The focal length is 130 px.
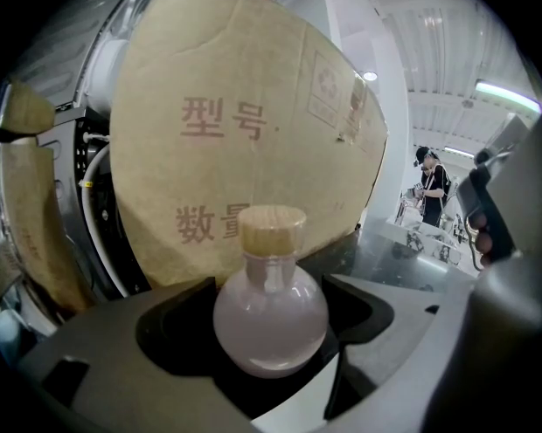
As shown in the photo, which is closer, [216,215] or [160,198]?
[160,198]

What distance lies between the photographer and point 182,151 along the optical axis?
66 mm

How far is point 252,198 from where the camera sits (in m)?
0.106

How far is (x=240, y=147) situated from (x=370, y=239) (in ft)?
1.105

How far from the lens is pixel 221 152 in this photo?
7.8 centimetres

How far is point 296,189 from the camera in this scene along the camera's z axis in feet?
0.423

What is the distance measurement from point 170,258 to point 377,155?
423 millimetres

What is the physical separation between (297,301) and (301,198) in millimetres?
100

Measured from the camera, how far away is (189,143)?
2.58 inches

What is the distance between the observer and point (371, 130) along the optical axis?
17.6cm

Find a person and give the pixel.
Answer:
(433,190)

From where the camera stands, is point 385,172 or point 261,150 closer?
point 261,150

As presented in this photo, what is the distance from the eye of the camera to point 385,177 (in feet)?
2.924

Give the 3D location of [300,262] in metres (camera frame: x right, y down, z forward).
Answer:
(0.043, 0.068, 0.188)

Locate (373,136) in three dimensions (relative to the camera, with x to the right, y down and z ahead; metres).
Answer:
(0.199, -0.155, 0.194)

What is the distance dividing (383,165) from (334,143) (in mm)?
1217

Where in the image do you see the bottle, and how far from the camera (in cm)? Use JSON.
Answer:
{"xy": [269, 321], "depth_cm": 6.5}

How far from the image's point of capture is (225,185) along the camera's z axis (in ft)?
0.294
